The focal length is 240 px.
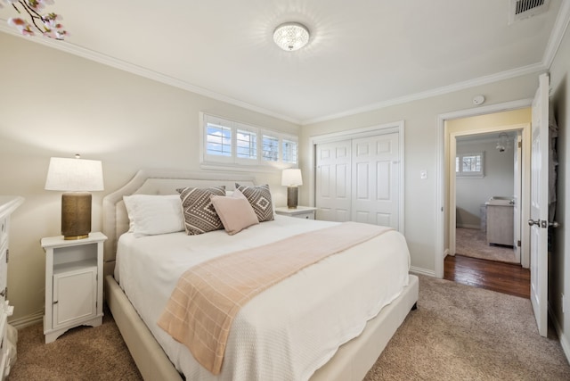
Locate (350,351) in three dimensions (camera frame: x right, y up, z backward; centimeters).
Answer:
(34, -83, -122)

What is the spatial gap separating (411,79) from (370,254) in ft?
7.44

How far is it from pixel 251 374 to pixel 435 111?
3.48 meters

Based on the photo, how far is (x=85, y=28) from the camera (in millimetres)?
1912

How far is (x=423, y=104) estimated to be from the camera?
3166 mm

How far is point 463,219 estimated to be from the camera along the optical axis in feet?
21.0

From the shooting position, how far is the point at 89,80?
2.25 m

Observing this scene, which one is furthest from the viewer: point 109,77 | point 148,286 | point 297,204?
point 297,204

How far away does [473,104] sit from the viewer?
2793mm

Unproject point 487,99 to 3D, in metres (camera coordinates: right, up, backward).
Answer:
(2.33, 1.04, -2.71)

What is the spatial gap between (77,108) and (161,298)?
80.9 inches

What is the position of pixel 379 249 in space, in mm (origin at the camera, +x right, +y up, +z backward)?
(713, -442, -1772)

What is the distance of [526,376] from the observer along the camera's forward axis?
148 cm

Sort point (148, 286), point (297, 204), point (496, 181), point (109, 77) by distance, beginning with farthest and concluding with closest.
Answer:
point (496, 181), point (297, 204), point (109, 77), point (148, 286)

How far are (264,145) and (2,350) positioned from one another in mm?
3289

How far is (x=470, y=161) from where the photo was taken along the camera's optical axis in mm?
6355

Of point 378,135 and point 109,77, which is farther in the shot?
point 378,135

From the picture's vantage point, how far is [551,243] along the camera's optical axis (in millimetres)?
2094

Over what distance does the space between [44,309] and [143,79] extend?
7.78ft

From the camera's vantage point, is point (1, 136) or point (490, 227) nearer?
point (1, 136)

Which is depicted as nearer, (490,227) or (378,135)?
(378,135)

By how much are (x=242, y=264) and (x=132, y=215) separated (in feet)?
4.79

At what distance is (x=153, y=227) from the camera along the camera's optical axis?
6.78 feet
